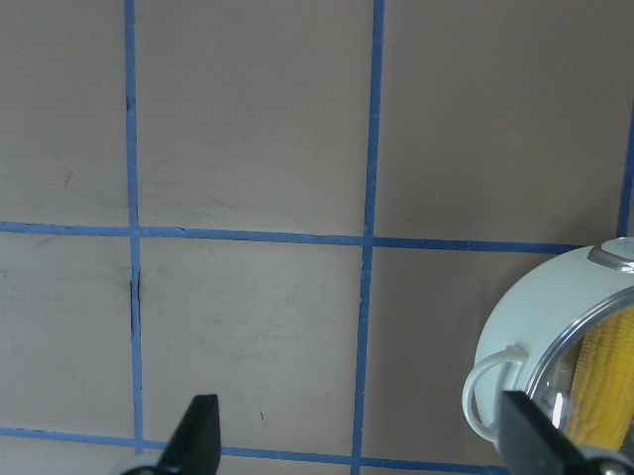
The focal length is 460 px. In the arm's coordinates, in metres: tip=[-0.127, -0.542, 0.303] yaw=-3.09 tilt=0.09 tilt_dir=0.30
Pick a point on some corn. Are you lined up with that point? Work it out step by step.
Corn: pixel (601, 395)
Going straight down, the gripper lands at: (357, 258)
Offset right in the image ≈ 0.195 m
Offset up in the image ≈ -0.095 m
Image right, in the arm's axes = (cos(yaw), sin(yaw)) = (cos(-3.09), sin(-3.09)) = (-0.999, -0.052)
Image up, in the arm's axes = (-sin(yaw), cos(yaw)) = (0.052, -0.999)
Move = offset right × image right + offset up × image up = 0.195 × (-0.999, -0.052) + (-0.095) × (0.052, -0.999) = (-0.200, 0.085) m
Goal = tip + move = (-0.127, -0.542) + (-0.200, 0.085) = (-0.327, -0.457) m
Length of the move = √((-0.200)² + 0.085²) = 0.217 m
Lined up (within 0.02 m)? 0.217 ≥ 0.02, so no
